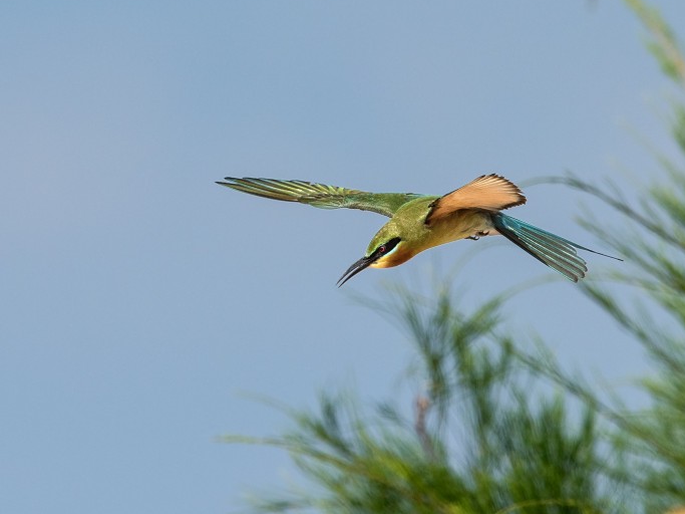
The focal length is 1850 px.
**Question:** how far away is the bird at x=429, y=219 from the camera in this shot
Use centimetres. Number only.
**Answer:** 109.4

